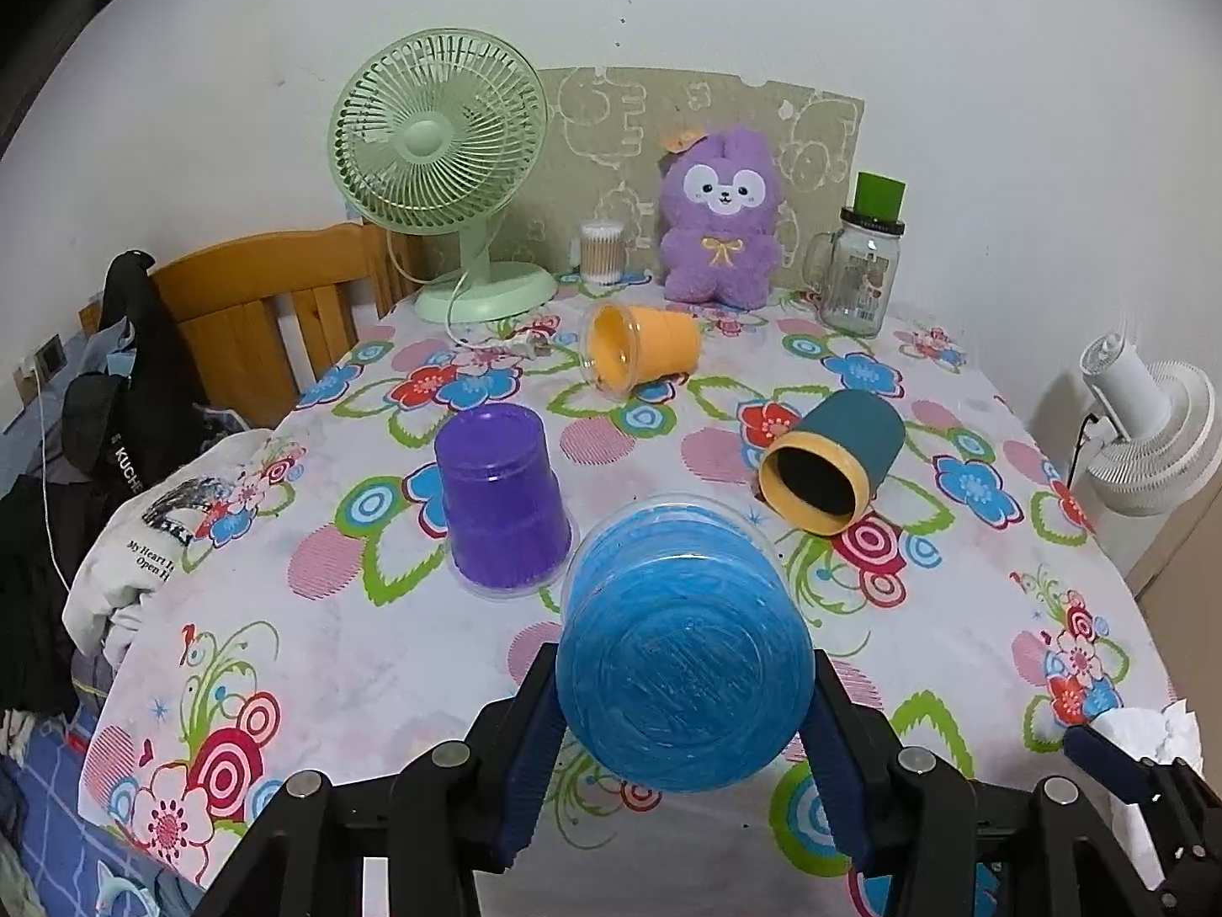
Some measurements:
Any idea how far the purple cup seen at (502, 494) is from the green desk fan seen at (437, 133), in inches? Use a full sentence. The distance from the purple cup seen at (502, 494) to the green desk fan seen at (437, 133) is 14 inches.
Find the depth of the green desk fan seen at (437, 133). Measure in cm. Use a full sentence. The green desk fan seen at (437, 133) sits 32 centimeters from the camera.
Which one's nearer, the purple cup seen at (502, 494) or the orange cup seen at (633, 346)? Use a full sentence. Between the purple cup seen at (502, 494) and the orange cup seen at (633, 346), the one that comes first in depth is the purple cup.
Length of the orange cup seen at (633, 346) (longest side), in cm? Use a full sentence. End to end, the orange cup seen at (633, 346) spans about 10 centimeters.
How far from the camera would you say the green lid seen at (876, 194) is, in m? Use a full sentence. In this image, the depth of the green lid seen at (876, 194) is roughly 0.43 meters.
